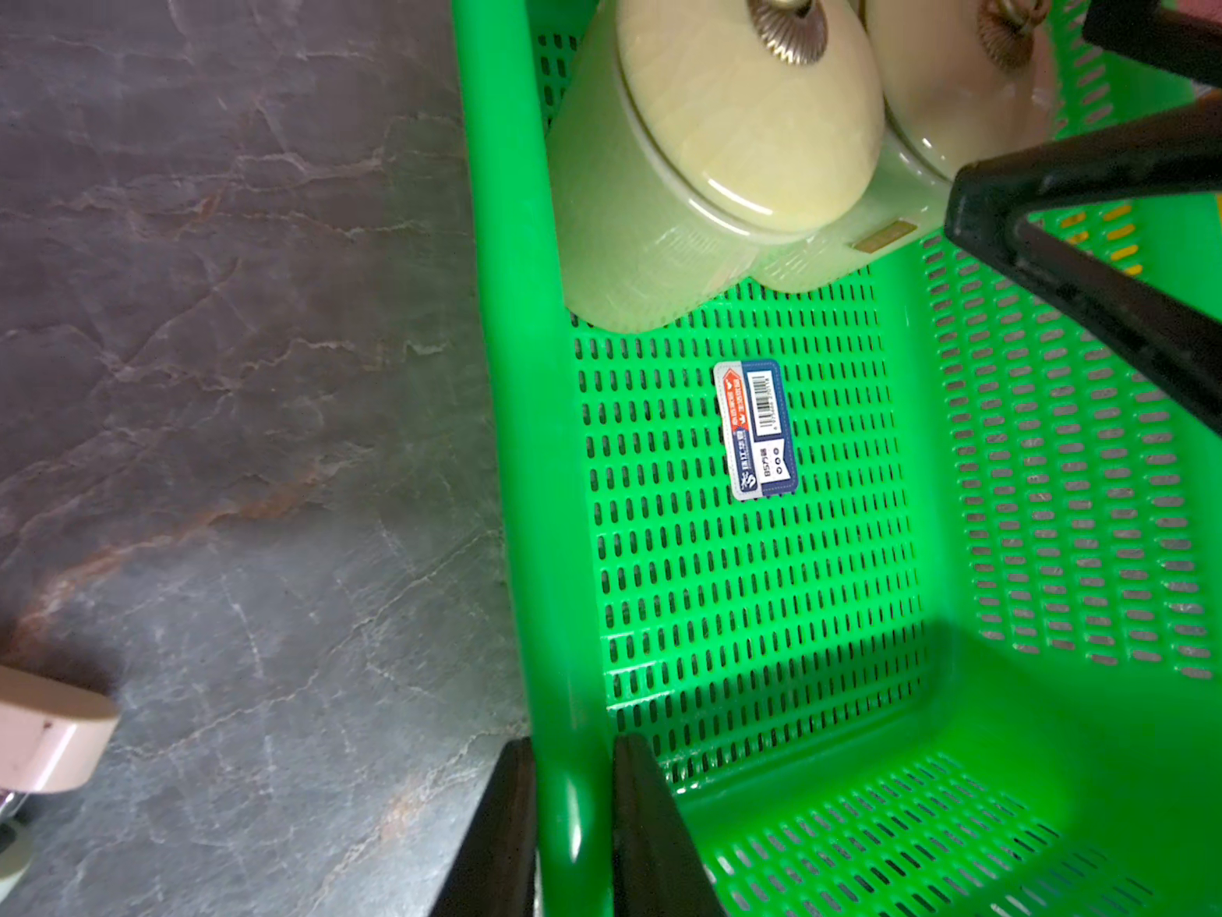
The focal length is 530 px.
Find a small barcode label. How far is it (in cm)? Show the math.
Position in the image: (761, 381)
Endpoints: (761, 372), (768, 435)
Size in pixels = √((768 − 761)² + (435 − 372)²) = 63 px
Physical size ≈ 2.6 cm
Depth = focal length × physical size ÷ size in pixels = 530 × 2.6 ÷ 63 = 21.9 cm
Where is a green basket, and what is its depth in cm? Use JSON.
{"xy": [952, 674], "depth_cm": 25.2}
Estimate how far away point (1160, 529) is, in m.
0.198
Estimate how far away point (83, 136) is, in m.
0.157
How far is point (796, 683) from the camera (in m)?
0.222
